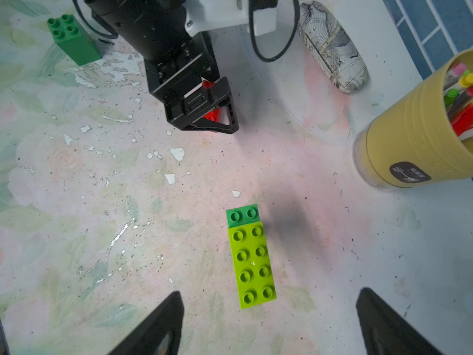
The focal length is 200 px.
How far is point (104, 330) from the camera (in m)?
0.25
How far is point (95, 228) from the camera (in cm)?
26.1
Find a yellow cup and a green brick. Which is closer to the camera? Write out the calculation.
Yellow cup: pixel (408, 151), depth ≈ 22.6 cm
Green brick: pixel (73, 38), depth ≈ 25.8 cm
Compare the depths: 22.6 < 25.8
Closer: yellow cup
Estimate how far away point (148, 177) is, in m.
0.28
